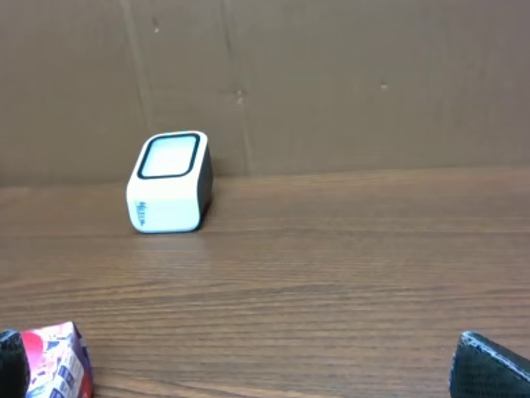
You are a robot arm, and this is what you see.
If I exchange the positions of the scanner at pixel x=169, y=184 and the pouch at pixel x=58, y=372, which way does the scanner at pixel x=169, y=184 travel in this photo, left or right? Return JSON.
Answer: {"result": "left"}
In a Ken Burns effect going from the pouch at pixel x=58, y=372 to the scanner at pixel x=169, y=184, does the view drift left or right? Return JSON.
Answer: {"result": "right"}
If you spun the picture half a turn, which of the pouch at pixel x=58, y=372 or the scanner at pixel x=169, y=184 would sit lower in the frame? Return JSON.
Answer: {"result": "the scanner"}
